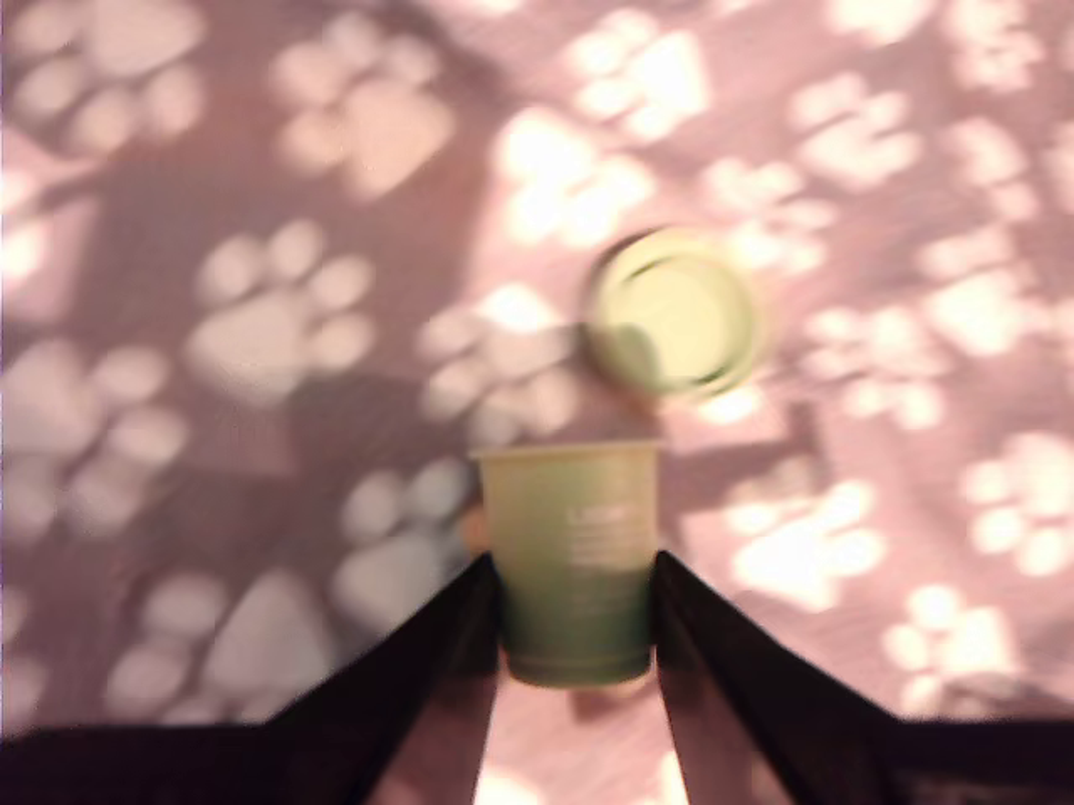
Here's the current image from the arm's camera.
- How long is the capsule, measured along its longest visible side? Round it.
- ~0.04 meters
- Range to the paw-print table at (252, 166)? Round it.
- ~0.14 meters
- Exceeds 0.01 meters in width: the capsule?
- Yes
